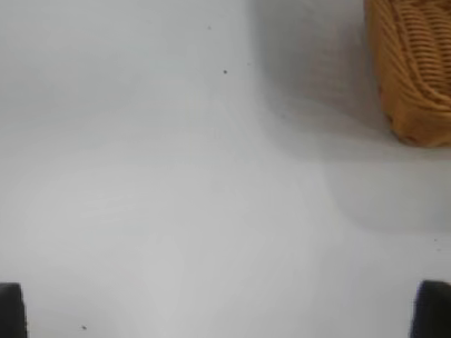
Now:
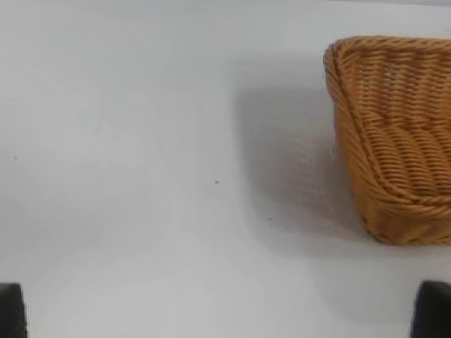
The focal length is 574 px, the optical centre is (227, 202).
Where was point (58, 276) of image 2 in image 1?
[51, 176]
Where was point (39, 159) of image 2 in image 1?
[24, 37]
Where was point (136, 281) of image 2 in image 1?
[136, 184]
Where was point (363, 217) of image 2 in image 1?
[389, 116]
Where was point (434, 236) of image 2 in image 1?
out of view
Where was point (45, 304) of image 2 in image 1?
[38, 207]
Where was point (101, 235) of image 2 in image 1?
[97, 130]
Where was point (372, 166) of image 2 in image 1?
[408, 61]
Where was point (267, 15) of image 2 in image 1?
out of view
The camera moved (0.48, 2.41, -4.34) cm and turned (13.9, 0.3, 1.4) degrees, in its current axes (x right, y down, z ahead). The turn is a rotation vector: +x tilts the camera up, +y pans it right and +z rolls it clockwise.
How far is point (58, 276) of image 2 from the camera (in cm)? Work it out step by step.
In image 1: (51, 176)
Lens distortion: small
Without the rotation = (51, 176) rotated by (-13.9, -0.3, -1.4) degrees = (45, 321)
Disparity in y = 321 − 276 = 45 px
Pixels from centre = 321 − 202 = 119 px
Depth = (focal length × move down − pixels from centre × move ahead) ÷ disparity = (574 × 2.41 − 119 × (-4.34)) ÷ 45 = (1383.34 − (-516.46)) ÷ 45 = 1899.8 ÷ 45 = 42.2 cm
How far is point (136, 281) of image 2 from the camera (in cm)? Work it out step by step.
In image 1: (136, 184)
Lens distortion: small
Without the rotation = (136, 184) rotated by (-13.9, -0.3, -1.4) degrees = (132, 327)
Disparity in y = 327 − 281 = 46 px
Pixels from centre = 327 − 202 = 125 px
Depth = (focal length × move down − pixels from centre × move ahead) ÷ disparity = (574 × 2.41 − 125 × (-4.34)) ÷ 46 = (1383.34 − (-542.5)) ÷ 46 = 1925.84 ÷ 46 = 41.9 cm
